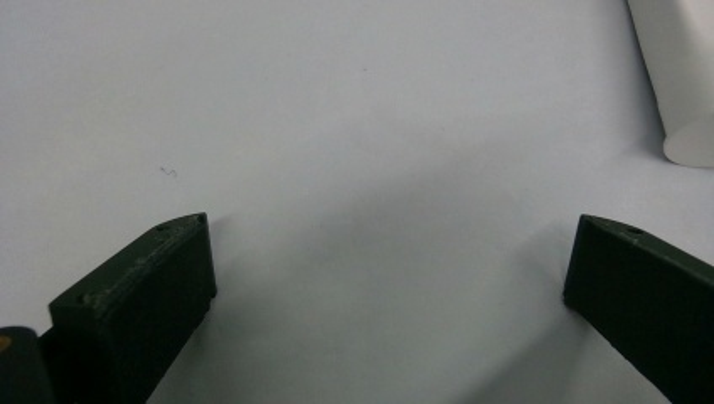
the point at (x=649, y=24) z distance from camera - 12.8 centimetres
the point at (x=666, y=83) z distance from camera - 11.5 centimetres
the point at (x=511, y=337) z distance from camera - 9.6 centimetres
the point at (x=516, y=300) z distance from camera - 10.0 centimetres
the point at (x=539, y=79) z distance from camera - 13.1 centimetres
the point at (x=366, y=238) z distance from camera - 10.7 centimetres
